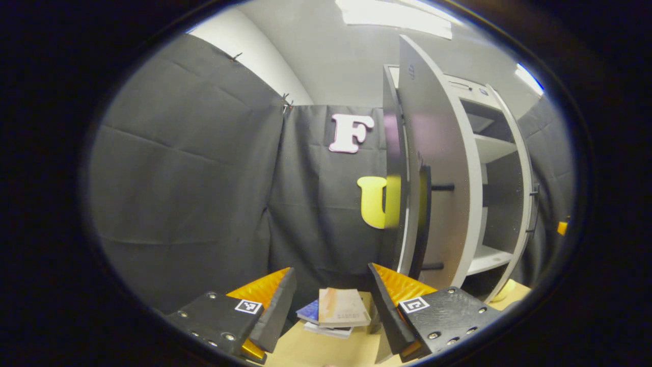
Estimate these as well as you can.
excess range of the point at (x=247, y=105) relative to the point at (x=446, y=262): 67.4 cm
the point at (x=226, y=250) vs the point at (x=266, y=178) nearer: the point at (x=226, y=250)
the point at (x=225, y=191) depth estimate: 67.4 cm
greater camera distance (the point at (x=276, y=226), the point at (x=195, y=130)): the point at (x=276, y=226)
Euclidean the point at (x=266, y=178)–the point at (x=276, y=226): 34.0 cm
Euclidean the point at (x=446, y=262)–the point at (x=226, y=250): 83.0 cm
